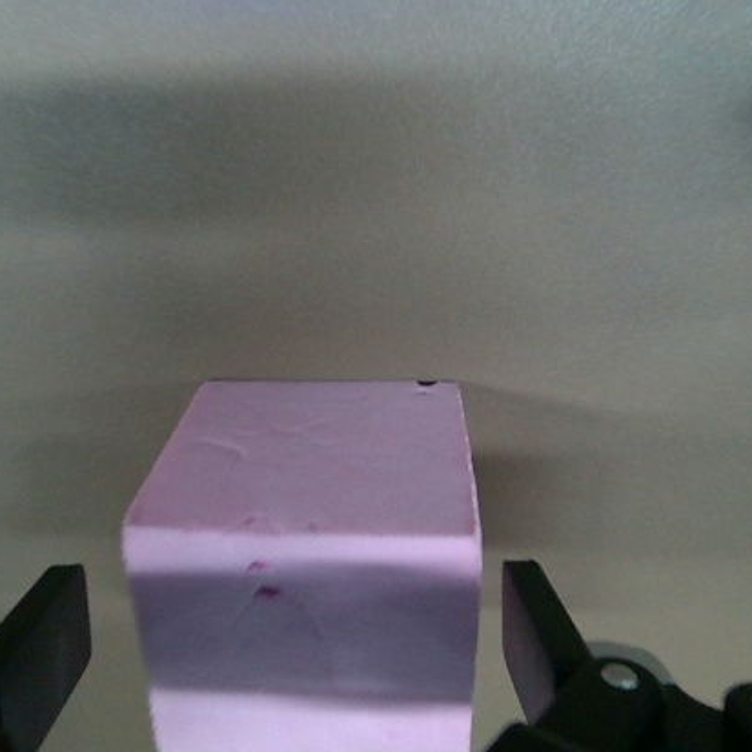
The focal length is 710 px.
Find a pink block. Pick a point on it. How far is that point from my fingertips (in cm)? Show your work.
Where the fingertips would meet: at (296, 574), depth ≈ 16.4 cm
Pink block: at (304, 523), depth ≈ 12.2 cm
Forward = object depth − fingertip depth = 12.2 − 16.4 = -4.2 cm
Right of the fingertips ≈ 0.4 cm
Down from the fingertips ≈ -2.4 cm
Total distance = √(forward² + right² + down²) = √((-4.2)² + 0.4² + (-2.4)²) = 4.9 cm
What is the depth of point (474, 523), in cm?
12.2
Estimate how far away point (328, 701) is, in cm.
12.9
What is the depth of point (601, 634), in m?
0.192
